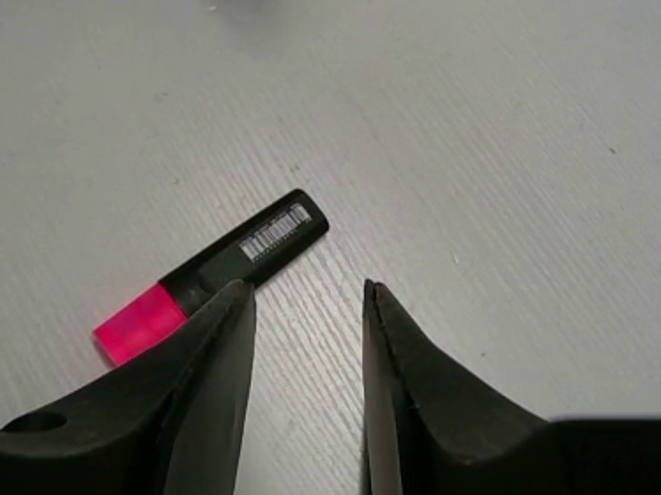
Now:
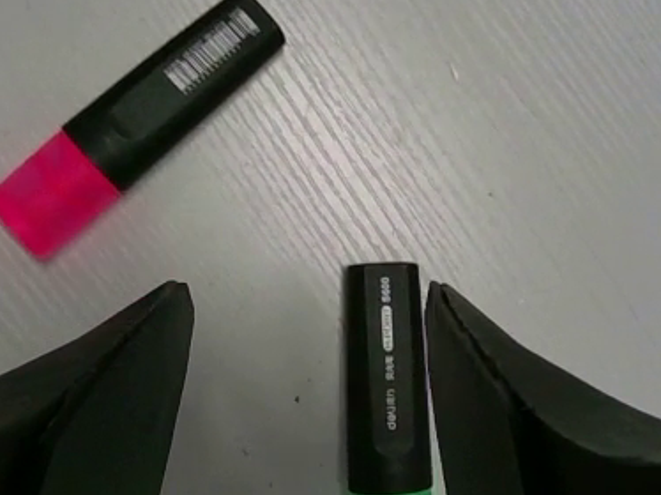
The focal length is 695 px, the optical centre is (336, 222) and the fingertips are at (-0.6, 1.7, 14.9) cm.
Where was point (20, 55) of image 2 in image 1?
[130, 227]
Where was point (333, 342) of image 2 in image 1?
[354, 470]
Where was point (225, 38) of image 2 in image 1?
[285, 223]
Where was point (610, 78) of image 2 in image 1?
[575, 269]
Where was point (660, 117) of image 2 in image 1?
[615, 301]
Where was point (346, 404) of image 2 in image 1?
out of view
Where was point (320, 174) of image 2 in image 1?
[350, 331]
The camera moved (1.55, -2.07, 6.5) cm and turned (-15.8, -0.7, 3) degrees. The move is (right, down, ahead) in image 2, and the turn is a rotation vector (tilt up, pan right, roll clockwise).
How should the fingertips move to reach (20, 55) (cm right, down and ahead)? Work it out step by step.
Same point in image 1: (130, 227)
Lens distortion: small
With the camera's turn undone = (130, 227) rotated by (15.8, 0.7, -3) degrees = (128, 42)
Disparity in x = 128 − 20 = 108 px
Pixels from centre = 128 − 336 = -208 px
Depth = (focal length × move right − pixels from centre × move ahead) ÷ disparity = (695 × 1.55 − (-208) × 6.5) ÷ 108 = (1077.25 − (-1352)) ÷ 108 = 2429.25 ÷ 108 = 22.5 cm
Right of the camera = (x − centre x) × depth ÷ focal length = (20 − 336) × 22.5 ÷ 695 = -10.2 cm
Down from the camera = (y − centre y) × depth ÷ focal length = (55 − 222) × 22.5 ÷ 695 = -5.4 cm
From the fingertips = (right, down, depth) − fingertips = (-10.2, -5.4, 22.5) − (-0.6, 1.7, 14.9) = (-9.6, -7.1, 7.6) cm
Would the fingertips close on that exact spot? no
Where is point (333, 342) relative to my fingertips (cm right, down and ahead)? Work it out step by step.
Same point in image 1: (354, 470)
Lens distortion: small
With the camera's turn undone = (354, 470) rotated by (15.8, 0.7, -3) degrees = (369, 267)
Disparity in y = 267 − 342 = -75 px
Pixels from centre = 267 − 222 = 45 px
Depth = (focal length × move down − pixels from centre × move ahead) ÷ disparity = (695 × (-2.07) − 45 × 6.5) ÷ (-75) = (-1438.65 − 292.5) ÷ (-75) = -1731.15 ÷ (-75) = 23.1 cm
Right of the camera = (x − centre x) × depth ÷ focal length = (333 − 336) × 23.1 ÷ 695 = -0.1 cm
Down from the camera = (y − centre y) × depth ÷ focal length = (342 − 222) × 23.1 ÷ 695 = 4.0 cm
From the fingertips = (right, down, depth) − fingertips = (-0.1, 4.0, 23.1) − (-0.6, 1.7, 14.9) = (0.5, 2.3, 8.2) cm
Would the fingertips close on that exact spot? no
